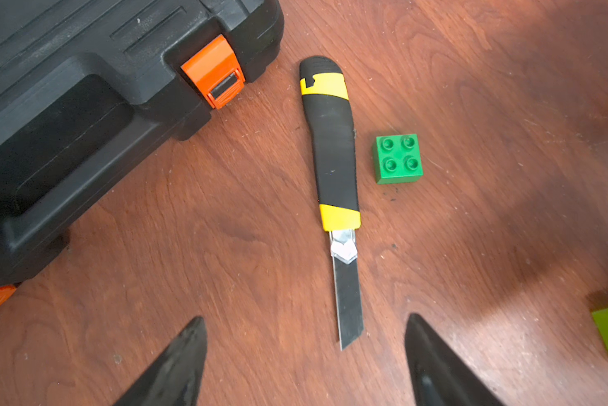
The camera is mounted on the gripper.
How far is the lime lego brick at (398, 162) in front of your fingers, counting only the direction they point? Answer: 5.1 in
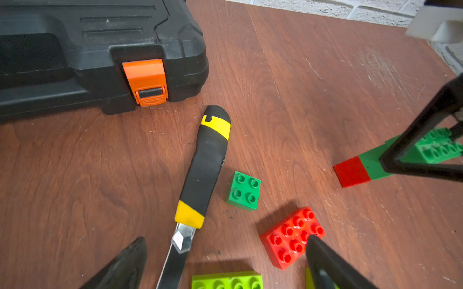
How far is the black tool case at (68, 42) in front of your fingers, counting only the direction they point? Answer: 3.7 in
